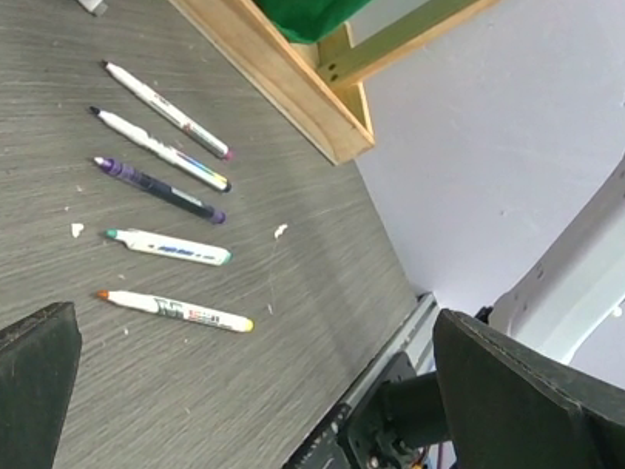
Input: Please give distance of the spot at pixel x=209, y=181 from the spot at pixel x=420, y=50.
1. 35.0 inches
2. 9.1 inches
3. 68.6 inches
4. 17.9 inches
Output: 4
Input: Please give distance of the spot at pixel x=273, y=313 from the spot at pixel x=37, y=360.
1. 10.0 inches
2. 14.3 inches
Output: 2
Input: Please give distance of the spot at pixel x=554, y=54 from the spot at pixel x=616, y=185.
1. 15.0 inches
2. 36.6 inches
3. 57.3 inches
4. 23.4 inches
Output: 1
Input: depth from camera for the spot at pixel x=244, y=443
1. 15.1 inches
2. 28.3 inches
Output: 1
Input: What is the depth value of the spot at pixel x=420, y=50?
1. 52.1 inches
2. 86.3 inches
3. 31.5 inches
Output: 3
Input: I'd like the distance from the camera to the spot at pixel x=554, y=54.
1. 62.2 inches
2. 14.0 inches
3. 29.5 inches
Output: 3
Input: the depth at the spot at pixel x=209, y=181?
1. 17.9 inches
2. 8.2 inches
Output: 1
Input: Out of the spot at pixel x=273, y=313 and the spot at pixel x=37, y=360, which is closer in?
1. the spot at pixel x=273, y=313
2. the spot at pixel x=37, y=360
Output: 2
